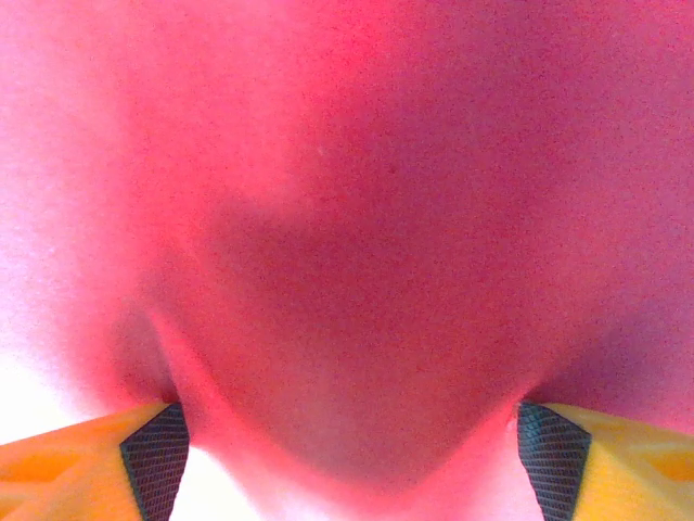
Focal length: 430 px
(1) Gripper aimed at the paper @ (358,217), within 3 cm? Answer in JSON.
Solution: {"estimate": false}
